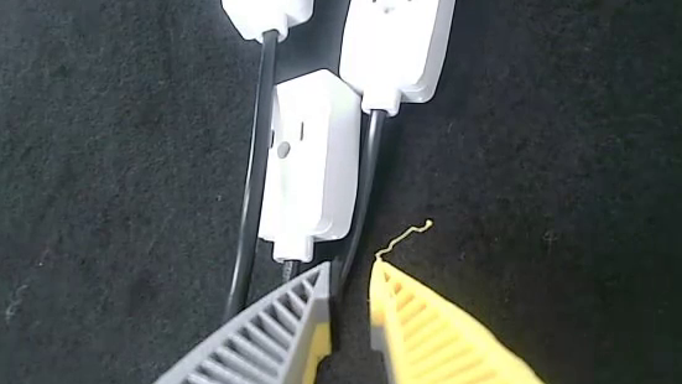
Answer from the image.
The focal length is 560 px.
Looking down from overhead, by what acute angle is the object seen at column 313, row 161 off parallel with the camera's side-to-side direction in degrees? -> 84°.
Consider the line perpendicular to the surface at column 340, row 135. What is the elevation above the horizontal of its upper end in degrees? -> 27°.
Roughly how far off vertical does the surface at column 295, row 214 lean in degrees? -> 75°.
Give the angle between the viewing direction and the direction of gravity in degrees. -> 27°.
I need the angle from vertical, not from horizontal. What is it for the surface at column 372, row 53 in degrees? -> 83°.
